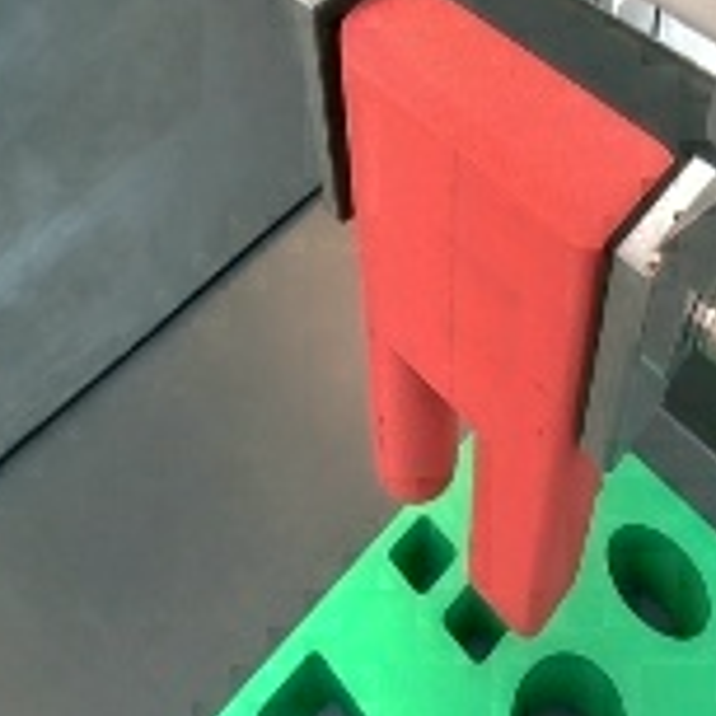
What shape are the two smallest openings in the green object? Square or diamond-like
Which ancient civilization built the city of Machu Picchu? Machu Picchu was built by the Inca civilization.
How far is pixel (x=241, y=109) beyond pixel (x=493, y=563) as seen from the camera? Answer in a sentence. It's 405 millimetres farther away.
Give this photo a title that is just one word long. Insertion
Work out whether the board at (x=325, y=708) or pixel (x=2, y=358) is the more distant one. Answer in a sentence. Pixel (x=2, y=358) is deeper.
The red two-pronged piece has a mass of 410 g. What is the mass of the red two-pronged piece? 410 g
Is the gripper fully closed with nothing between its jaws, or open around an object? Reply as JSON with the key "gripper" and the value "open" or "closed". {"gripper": "open"}
